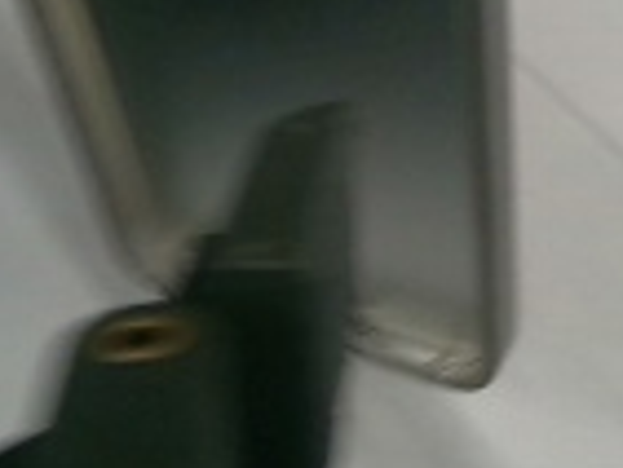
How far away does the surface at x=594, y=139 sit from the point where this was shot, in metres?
0.222 metres from the camera.

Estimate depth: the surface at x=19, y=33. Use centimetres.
The surface at x=19, y=33 sits about 28.9 centimetres away.

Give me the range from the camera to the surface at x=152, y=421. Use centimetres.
It's about 6.6 centimetres away.

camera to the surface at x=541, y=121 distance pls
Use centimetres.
It's 22.8 centimetres away.

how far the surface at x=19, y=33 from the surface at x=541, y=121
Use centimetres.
15.7 centimetres or so.

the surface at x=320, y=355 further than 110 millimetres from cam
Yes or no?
No

